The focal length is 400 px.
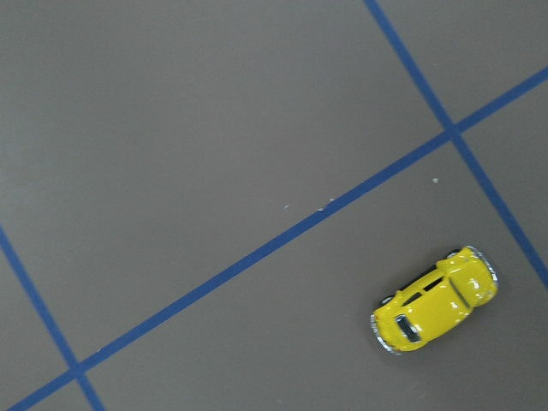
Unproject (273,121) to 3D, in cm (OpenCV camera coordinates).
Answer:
(0.0, -7.9, 36.6)

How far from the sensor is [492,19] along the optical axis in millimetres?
362

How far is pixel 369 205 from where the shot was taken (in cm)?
36.2

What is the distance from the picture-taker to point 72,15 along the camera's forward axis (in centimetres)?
37.3

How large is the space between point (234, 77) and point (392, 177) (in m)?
0.172

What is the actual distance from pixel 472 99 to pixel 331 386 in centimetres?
29.0

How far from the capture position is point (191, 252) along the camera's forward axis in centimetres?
36.4

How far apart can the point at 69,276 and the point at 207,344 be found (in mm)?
142

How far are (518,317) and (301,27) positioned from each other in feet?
1.076

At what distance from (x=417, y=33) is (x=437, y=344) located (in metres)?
0.283

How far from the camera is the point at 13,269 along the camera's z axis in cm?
36.8

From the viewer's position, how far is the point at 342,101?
1.195 ft

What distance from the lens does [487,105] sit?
36.1 centimetres

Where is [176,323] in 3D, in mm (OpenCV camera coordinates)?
(-89, 106, 363)

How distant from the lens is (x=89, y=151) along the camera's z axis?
36.9cm

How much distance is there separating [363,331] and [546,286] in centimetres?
16.9

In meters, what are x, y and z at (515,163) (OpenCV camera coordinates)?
(0.219, -0.039, 0.359)

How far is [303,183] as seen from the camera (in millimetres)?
363
